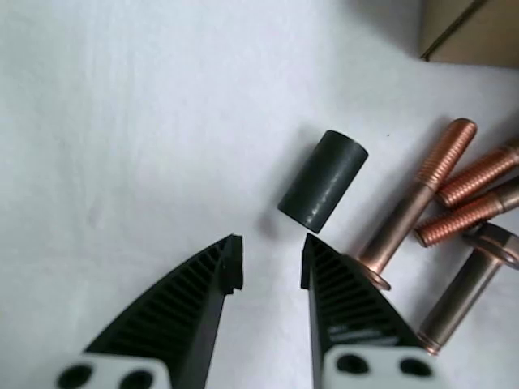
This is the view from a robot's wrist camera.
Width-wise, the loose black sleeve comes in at 2 cm.
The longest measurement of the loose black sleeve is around 4 cm.
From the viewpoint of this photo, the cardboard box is 12 cm away.
